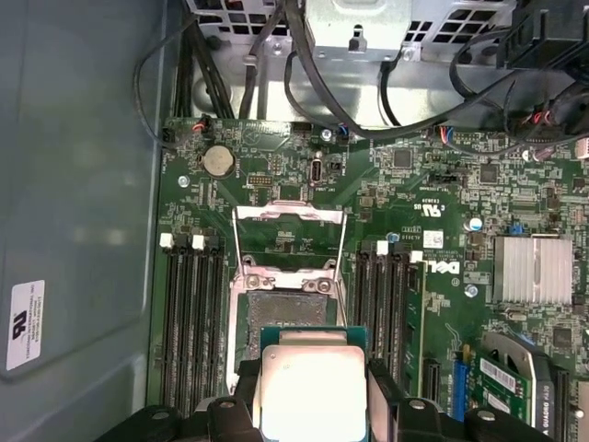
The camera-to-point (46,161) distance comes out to 13.0cm.
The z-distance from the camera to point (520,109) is 24.2cm.
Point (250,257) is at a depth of 24.2cm.
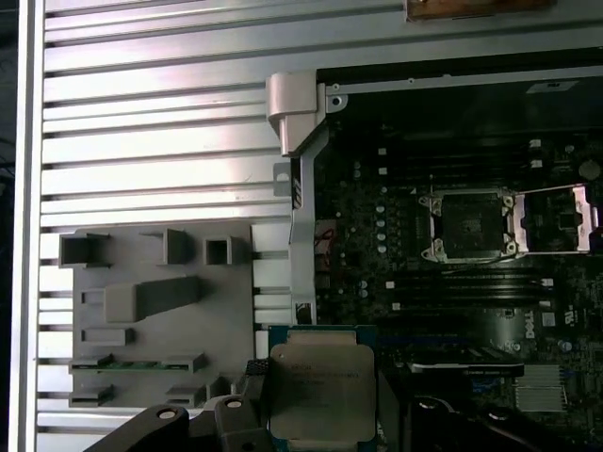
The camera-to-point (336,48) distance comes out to 43.0cm.
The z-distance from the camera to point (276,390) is 15.2cm.
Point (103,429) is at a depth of 43.1cm.
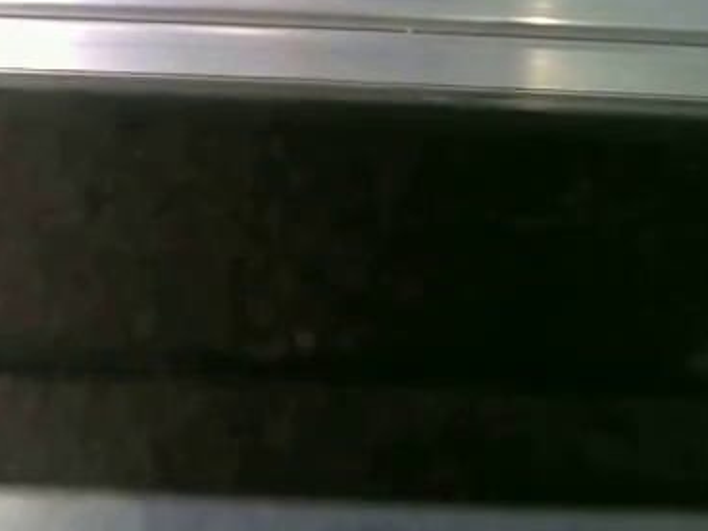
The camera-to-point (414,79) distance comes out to 20.8cm.
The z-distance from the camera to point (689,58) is 21.7cm.
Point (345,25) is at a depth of 20.5cm.
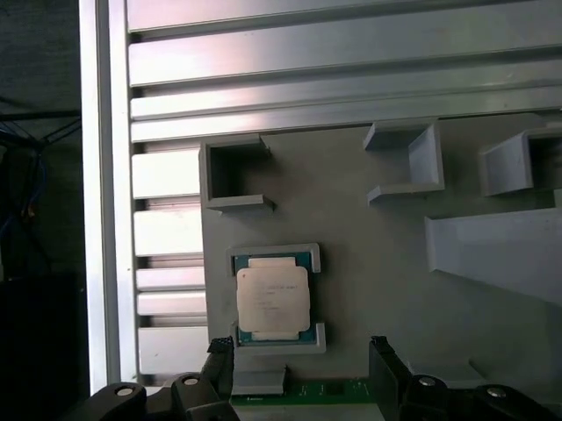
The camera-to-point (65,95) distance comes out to 118.3cm.
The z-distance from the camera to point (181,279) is 23.6cm.
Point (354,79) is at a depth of 23.0cm.
